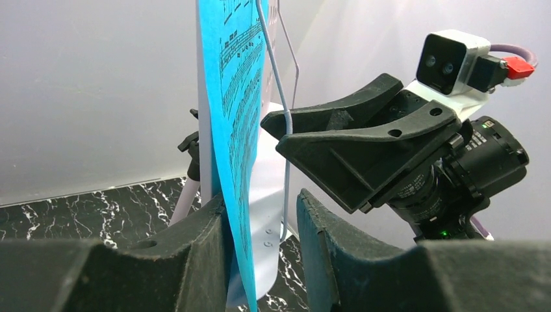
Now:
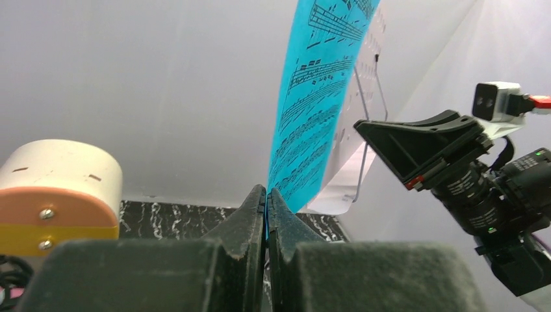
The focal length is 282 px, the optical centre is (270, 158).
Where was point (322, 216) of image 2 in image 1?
hidden
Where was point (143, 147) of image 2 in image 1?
out of view
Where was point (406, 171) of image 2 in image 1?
moved
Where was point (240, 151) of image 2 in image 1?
[109, 118]
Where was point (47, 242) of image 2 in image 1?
out of view
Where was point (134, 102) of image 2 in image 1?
out of view
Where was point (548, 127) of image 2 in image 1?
hidden
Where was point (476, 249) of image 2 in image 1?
[415, 238]
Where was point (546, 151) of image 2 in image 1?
[495, 123]
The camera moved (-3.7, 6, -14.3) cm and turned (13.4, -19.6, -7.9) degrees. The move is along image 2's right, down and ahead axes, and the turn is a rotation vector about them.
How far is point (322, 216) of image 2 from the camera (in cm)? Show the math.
In image 1: hidden, so can't triangulate
Depth by eye ≈ 119.3 cm
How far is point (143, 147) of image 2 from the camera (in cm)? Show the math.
In image 1: out of view, so can't triangulate
Depth by eye ≈ 80.6 cm
